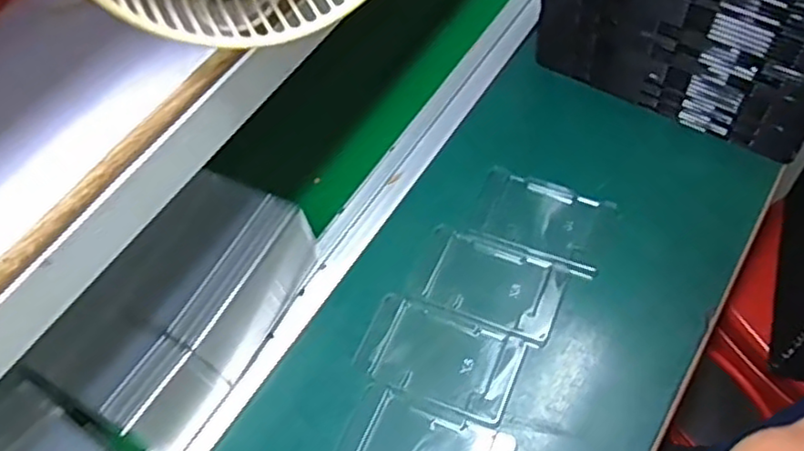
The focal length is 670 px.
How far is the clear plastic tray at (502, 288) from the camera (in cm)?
57.8
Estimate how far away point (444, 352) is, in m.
0.544
